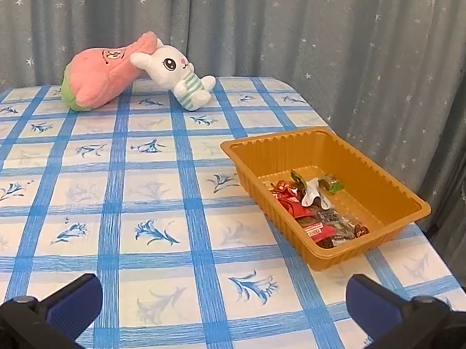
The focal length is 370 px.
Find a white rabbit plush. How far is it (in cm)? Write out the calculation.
Location: (166, 65)
Endpoints: (152, 53), (209, 101)
Size in the image = √((209 - 152)² + (101 - 53)²) = 75 px
True size ≈ 16.0 cm
Distance = focal length · true size / size in the image = 370 · 16.0 / 75 = 78.9 cm
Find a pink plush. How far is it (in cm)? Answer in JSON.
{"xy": [97, 74], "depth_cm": 73.6}
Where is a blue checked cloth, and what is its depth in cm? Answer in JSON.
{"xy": [128, 191], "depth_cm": 57.2}
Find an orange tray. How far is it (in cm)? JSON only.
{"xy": [372, 198], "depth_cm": 56.0}
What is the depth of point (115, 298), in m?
0.407
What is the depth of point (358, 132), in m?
1.373
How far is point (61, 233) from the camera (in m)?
0.484
